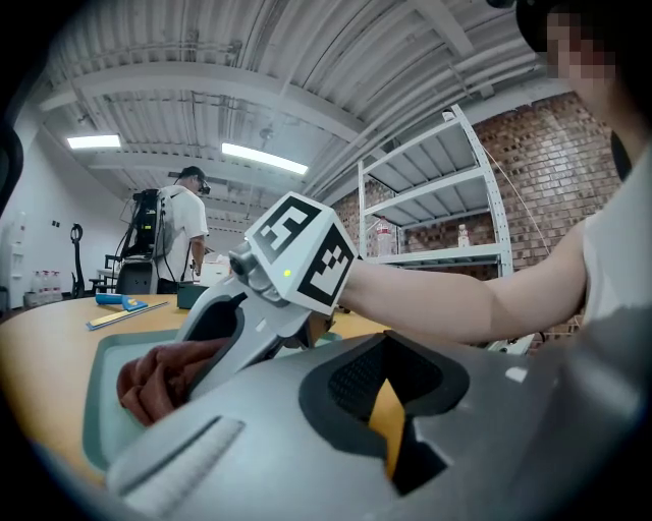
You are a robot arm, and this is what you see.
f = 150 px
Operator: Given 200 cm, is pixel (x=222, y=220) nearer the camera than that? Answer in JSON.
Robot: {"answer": false}
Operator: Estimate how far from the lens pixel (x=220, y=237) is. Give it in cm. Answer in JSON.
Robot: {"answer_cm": 399.0}
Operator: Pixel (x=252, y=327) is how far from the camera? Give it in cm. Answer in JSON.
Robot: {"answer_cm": 10.0}
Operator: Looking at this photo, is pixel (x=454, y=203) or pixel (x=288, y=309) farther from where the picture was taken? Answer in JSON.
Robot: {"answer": "pixel (x=454, y=203)"}
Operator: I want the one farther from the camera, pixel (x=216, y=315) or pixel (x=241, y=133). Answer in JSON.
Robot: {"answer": "pixel (x=241, y=133)"}
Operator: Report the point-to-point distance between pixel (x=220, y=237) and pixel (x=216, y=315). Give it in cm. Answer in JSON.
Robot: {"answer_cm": 498.8}
